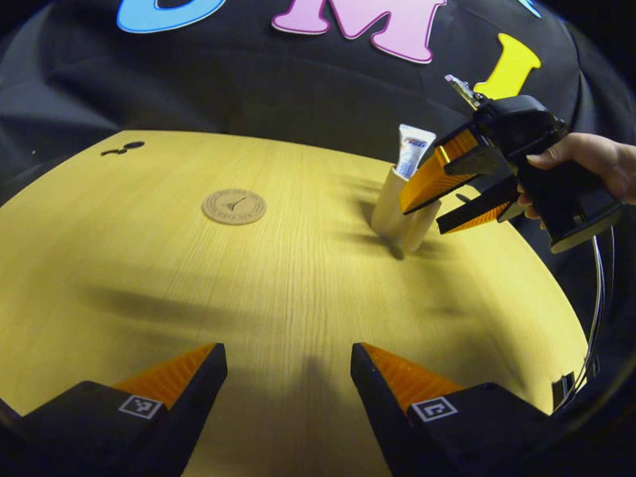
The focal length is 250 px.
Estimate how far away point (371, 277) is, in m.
0.27
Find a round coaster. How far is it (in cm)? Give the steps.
Pixel: (234, 208)
Endpoints: (202, 207), (265, 207)
Size in pixels = 265 - 202 = 63 px
True size ≈ 9.0 cm
Distance = focal length * true size / size in pixels = 250 * 9.0 / 63 = 35.7 cm
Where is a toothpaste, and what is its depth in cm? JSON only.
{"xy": [414, 138], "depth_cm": 28.0}
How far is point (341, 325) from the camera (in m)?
0.22
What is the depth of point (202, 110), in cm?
53.3
